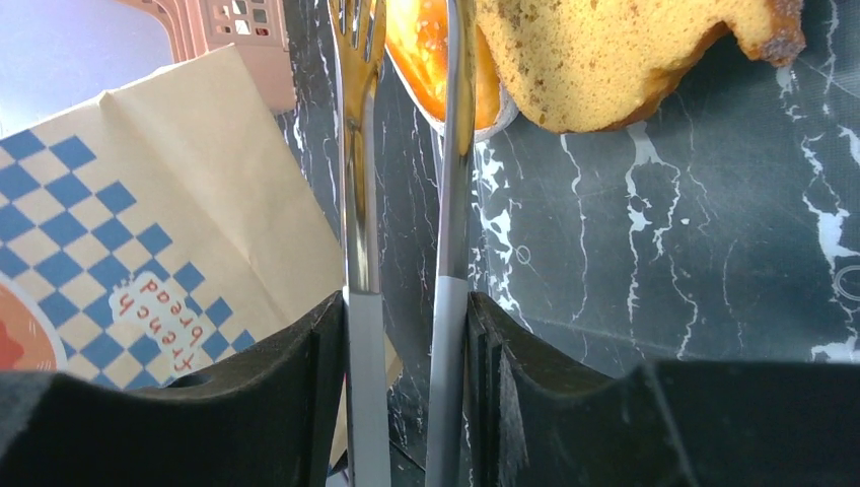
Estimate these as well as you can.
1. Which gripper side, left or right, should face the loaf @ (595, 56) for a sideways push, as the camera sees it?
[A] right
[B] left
[A]
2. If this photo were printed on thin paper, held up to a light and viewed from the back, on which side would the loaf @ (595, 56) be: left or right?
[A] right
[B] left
[B]
